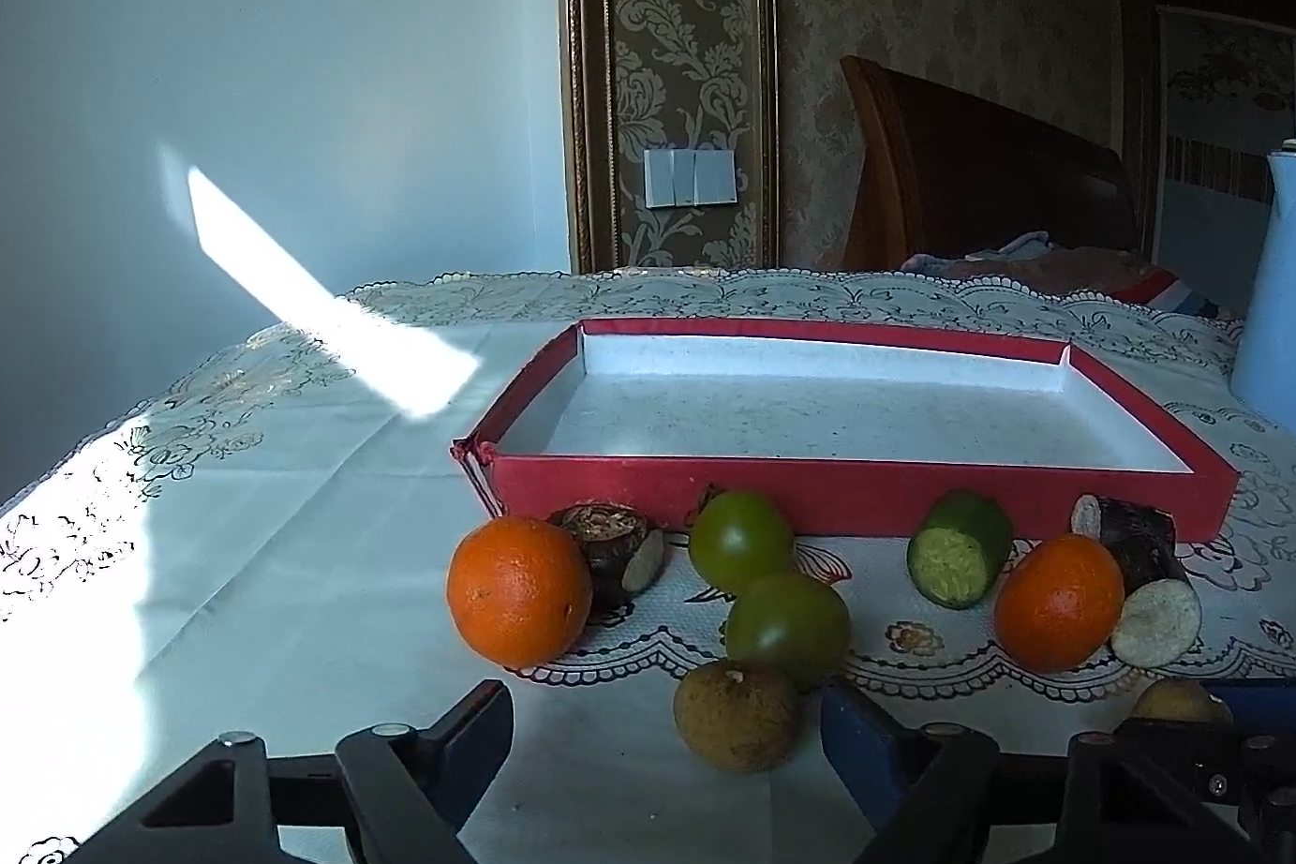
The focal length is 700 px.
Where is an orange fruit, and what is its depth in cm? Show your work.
Pixel: (521, 575)
Endpoints: (495, 661), (542, 521)
Span in the image = √((542 − 495)² + (661 − 521)²) = 148 px
Actual span ≈ 4.1 cm
Distance = focal length × actual span ÷ span in the image = 700 × 4.1 ÷ 148 = 19.4 cm
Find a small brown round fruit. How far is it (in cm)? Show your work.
Pixel: (734, 711)
Endpoints: (674, 706), (799, 726)
Span in the image = √((799 − 674)² + (726 − 706)²) = 127 px
Actual span ≈ 3.0 cm
Distance = focal length × actual span ÷ span in the image = 700 × 3.0 ÷ 127 = 16.5 cm
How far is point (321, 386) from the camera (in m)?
0.428
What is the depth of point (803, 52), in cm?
105.3
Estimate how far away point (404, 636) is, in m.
0.208
